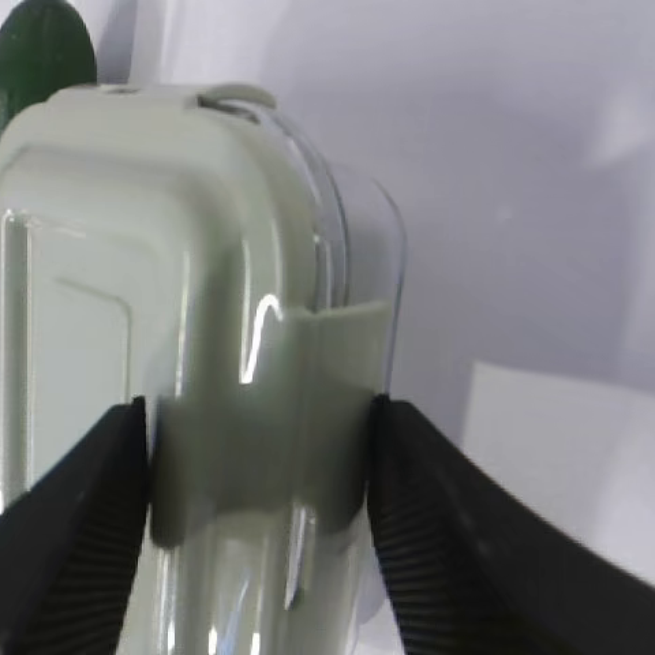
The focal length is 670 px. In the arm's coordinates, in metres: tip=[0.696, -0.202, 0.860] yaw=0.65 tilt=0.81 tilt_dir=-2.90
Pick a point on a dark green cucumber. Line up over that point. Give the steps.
Dark green cucumber: pixel (40, 55)
Spot straight below the gripper: (257, 442)
Error right in the picture ≈ -0.104 m
Error up in the picture ≈ 0.086 m
Picture right, in the arm's axes = (cos(yaw), sin(yaw)) = (cos(0.65), sin(0.65)) = (0.796, 0.605)
Picture up, in the arm's axes = (-sin(yaw), cos(yaw)) = (-0.605, 0.796)
Move = error right × picture right + error up × picture up = -0.104 × (0.796, 0.605) + 0.086 × (-0.605, 0.796) = (-0.135, 0.006) m
New position = tip + move = (0.696, -0.202) + (-0.135, 0.006) = (0.561, -0.196) m
Length of the move = √((-0.135)² + 0.006²) = 0.135 m
Lined up to begin with (within 0.02 m)? 0.135 ≥ 0.02, so no
